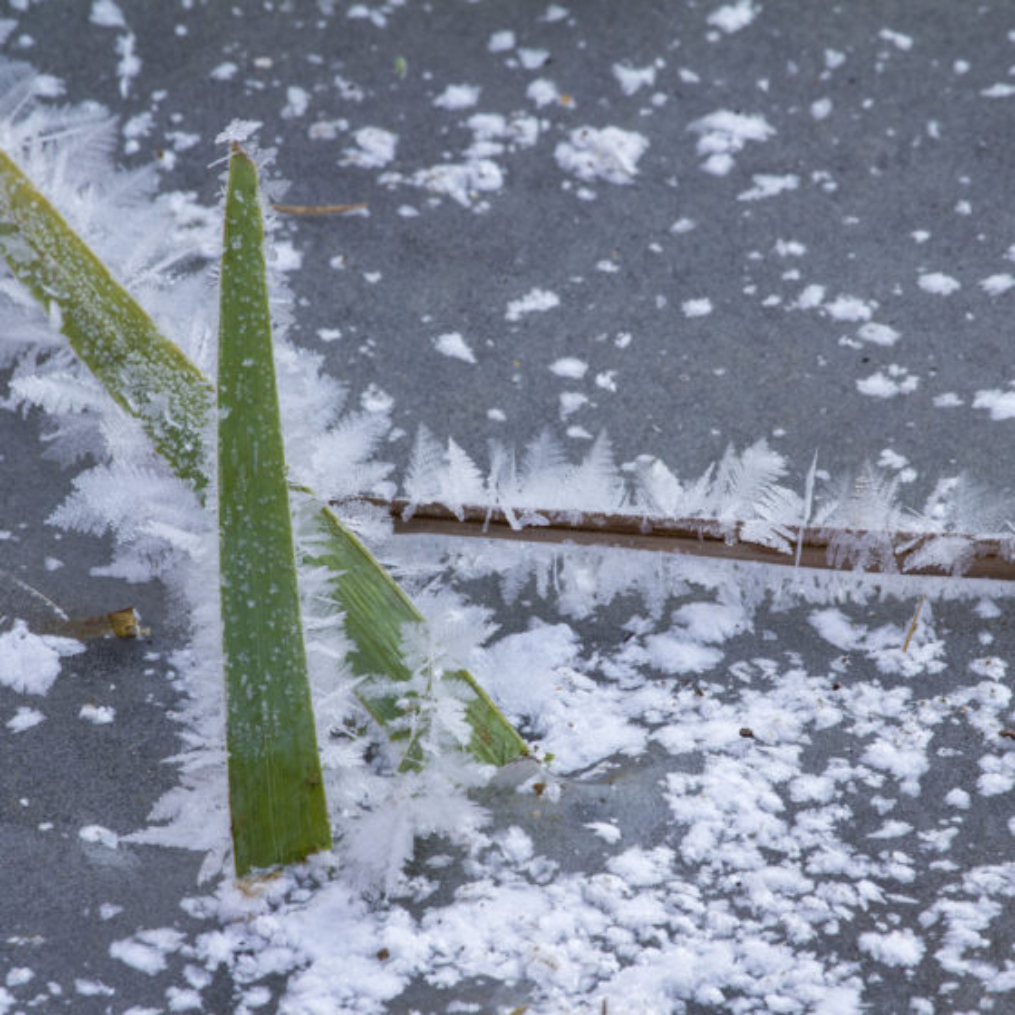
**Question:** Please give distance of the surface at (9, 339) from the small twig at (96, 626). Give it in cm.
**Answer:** 7.8 cm

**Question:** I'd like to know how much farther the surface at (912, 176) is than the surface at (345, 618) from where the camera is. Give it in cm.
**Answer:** 15.0 cm

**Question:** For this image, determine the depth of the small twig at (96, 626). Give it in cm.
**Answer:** 39.6 cm

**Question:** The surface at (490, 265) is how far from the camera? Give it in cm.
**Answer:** 49.2 cm

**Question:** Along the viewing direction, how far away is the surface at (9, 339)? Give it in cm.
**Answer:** 43.2 cm

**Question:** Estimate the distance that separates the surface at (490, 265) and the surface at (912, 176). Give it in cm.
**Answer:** 12.0 cm

